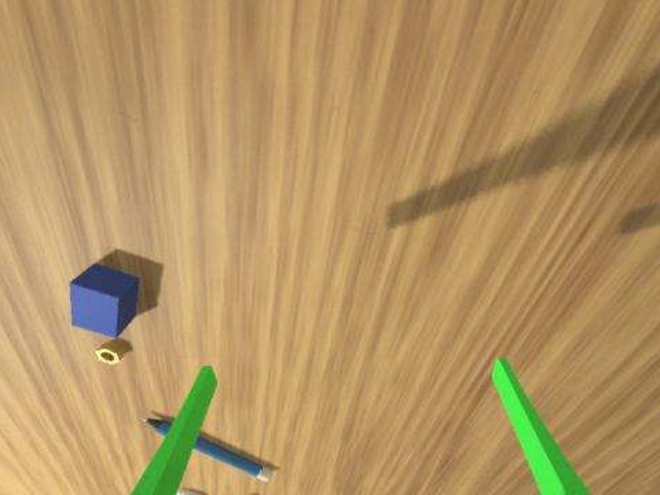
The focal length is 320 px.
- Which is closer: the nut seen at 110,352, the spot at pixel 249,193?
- The spot at pixel 249,193.
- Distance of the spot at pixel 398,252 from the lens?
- About 0.163 metres.
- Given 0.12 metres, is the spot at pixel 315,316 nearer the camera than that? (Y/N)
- N.
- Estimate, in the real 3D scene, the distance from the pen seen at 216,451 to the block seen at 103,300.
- About 0.172 metres.
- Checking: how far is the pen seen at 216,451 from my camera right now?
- About 0.273 metres.
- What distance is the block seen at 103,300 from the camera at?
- About 0.177 metres.
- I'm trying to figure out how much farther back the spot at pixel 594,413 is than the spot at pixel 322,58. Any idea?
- About 0.092 metres.
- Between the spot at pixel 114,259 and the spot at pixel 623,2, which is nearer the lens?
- The spot at pixel 623,2.
